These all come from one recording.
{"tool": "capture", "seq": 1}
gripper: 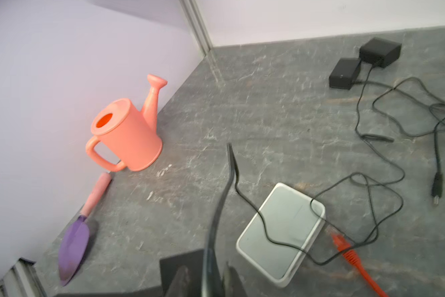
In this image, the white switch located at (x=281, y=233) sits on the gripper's right.
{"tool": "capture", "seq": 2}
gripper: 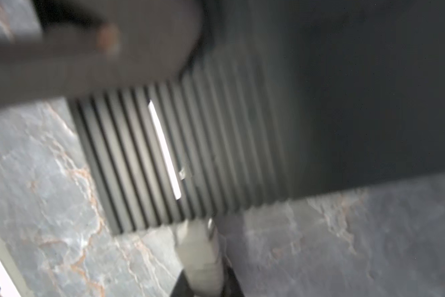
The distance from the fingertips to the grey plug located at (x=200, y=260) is 0.9 inches.
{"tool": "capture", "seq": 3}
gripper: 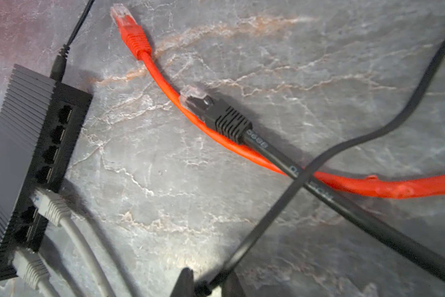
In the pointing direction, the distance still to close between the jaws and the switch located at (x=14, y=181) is 2.9 inches.
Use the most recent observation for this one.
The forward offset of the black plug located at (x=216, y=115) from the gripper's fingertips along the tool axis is 1.8 inches.
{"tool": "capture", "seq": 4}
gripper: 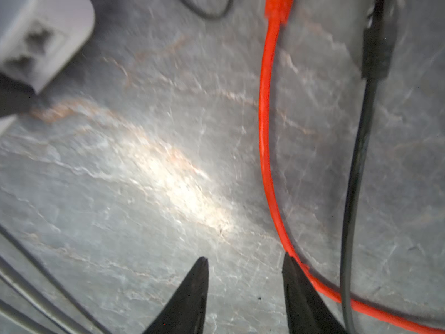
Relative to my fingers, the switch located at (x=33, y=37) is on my left.
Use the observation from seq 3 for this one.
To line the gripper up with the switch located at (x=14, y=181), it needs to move 5.3 inches to the left.
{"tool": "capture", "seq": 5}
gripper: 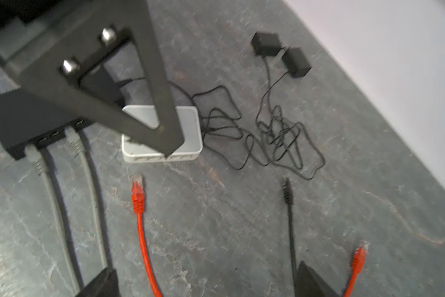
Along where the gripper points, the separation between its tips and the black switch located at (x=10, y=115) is 7.2 inches.
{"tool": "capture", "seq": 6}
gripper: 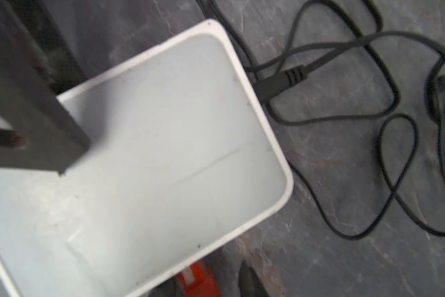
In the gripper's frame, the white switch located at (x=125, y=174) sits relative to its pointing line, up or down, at 1.8 inches up.
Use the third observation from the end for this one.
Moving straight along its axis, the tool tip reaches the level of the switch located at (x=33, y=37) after 1.6 inches.
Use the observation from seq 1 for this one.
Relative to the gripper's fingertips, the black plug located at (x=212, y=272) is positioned 0.1 inches to the right, 0.4 inches up and 0.1 inches back.
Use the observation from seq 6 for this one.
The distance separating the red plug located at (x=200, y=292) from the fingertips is 0.2 inches.
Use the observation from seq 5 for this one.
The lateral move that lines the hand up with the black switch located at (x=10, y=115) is 8.5 inches to the left.
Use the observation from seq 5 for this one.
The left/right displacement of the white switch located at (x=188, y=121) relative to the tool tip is 0.9 inches to the left.
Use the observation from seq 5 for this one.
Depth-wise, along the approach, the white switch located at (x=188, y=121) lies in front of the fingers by 9.4 inches.
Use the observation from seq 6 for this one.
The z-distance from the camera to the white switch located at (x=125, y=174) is 3.1 inches.
